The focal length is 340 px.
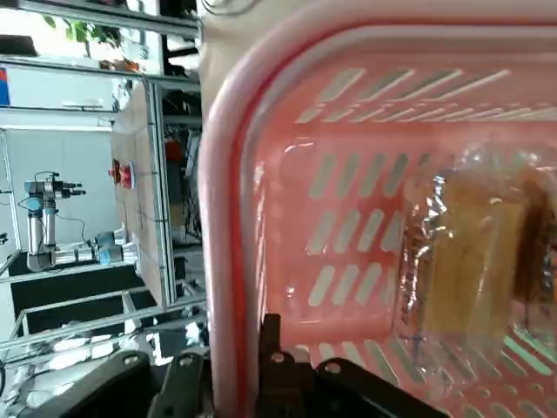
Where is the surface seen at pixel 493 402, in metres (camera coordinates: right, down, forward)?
(0.112, 0.101, 0.176)

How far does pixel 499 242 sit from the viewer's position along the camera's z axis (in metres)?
0.23

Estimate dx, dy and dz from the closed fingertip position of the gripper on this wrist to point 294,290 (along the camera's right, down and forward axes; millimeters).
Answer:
(19, 2, 85)

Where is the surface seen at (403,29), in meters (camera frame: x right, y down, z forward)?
(0.029, -0.043, 0.080)

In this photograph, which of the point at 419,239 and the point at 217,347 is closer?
the point at 217,347

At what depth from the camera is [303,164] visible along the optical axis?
0.746ft

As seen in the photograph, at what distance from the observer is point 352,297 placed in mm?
239

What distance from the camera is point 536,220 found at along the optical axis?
0.728 ft

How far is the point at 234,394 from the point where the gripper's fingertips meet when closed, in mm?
57

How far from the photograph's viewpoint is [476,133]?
0.21 m

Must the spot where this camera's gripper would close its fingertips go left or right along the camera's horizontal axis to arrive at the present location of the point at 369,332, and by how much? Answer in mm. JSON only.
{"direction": "right", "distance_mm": 71}

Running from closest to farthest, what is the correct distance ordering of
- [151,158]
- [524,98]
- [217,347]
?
1. [217,347]
2. [524,98]
3. [151,158]

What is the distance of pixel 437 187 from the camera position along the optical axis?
0.22m

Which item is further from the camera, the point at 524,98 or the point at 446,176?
the point at 446,176

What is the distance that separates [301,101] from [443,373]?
174 millimetres

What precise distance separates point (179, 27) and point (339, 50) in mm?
1071

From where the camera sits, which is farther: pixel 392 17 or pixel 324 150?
pixel 324 150

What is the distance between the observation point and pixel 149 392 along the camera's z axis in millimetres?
95

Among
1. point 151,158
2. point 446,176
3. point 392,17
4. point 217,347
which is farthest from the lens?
point 151,158

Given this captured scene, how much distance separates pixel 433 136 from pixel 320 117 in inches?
2.99

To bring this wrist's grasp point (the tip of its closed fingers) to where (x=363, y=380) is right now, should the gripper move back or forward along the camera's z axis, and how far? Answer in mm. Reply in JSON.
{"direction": "back", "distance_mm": 59}

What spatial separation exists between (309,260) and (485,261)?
0.12 m

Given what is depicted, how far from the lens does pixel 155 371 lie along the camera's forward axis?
0.10 metres

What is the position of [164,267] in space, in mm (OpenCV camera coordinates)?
(-556, 277, 1631)

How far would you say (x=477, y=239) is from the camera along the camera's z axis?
226mm

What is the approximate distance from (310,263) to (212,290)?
15.3 cm

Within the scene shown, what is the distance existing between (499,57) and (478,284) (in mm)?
184
